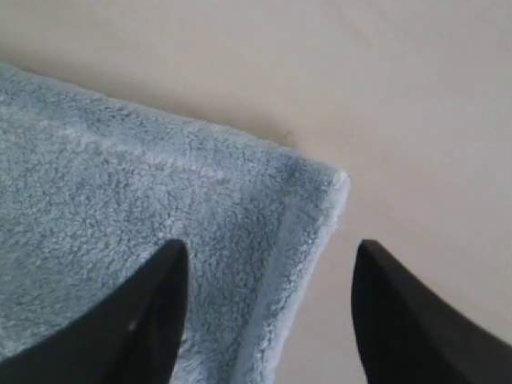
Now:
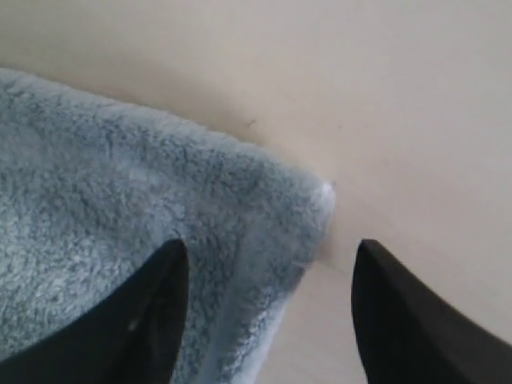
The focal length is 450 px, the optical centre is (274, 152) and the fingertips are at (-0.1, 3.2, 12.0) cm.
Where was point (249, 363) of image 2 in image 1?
[290, 304]
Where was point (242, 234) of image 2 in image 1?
[282, 213]
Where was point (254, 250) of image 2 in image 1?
[292, 222]
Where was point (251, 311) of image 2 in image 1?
[291, 264]
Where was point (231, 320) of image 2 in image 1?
[276, 273]
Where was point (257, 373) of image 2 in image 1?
[295, 313]
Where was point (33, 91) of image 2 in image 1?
[138, 112]
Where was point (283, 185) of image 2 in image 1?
[313, 173]
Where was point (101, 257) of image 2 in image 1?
[178, 233]
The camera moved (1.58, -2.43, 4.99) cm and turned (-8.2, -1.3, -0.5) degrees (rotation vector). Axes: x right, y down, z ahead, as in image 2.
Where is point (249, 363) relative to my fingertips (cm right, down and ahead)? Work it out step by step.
Match in image 1: (290, 304)
Lens distortion: small
Without the rotation = (290, 304) rotated by (8.2, 1.3, 0.5) degrees = (298, 235)
Parallax in y = 235 − 363 = -128 px
Pixels from centre = 235 − 152 = 83 px
Depth = (focal length × move down − pixels from centre × move ahead) ÷ parallax = (450 × (-2.43) − 83 × 4.99) ÷ (-128) = (-1093.5 − 414.17) ÷ (-128) = -1507.67 ÷ (-128) = 11.8 cm
Right of the camera = (x − centre x) × depth ÷ focal length = (249 − 274) × 11.8 ÷ 450 = -0.7 cm
Down from the camera = (y − centre y) × depth ÷ focal length = (363 − 152) × 11.8 ÷ 450 = 5.5 cm
Offset = (right, down, depth) − fingertips = (-0.7, 5.5, 11.8) − (-0.1, 3.2, 12.0) = (-0.6, 2.3, -0.2) cm
Between the fingers? no
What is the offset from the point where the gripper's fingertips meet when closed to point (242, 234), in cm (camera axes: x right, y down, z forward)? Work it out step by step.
Match in image 1: (282, 213)
Lens distortion: small
Without the rotation = (282, 213) rotated by (8.2, 1.3, 0.5) degrees = (292, 148)
Parallax in y = 148 − 234 = -86 px
Pixels from centre = 148 − 152 = -4 px
Depth = (focal length × move down − pixels from centre × move ahead) ÷ parallax = (450 × (-2.43) − (-4) × 4.99) ÷ (-86) = (-1093.5 − (-19.96)) ÷ (-86) = -1073.54 ÷ (-86) = 12.5 cm
Right of the camera = (x − centre x) × depth ÷ focal length = (242 − 274) × 12.5 ÷ 450 = -0.9 cm
Down from the camera = (y − centre y) × depth ÷ focal length = (234 − 152) × 12.5 ÷ 450 = 2.3 cm
Offset = (right, down, depth) − fingertips = (-0.9, 2.3, 12.5) − (-0.1, 3.2, 12.0) = (-0.8, -0.9, 0.5) cm
Between the fingers? maybe
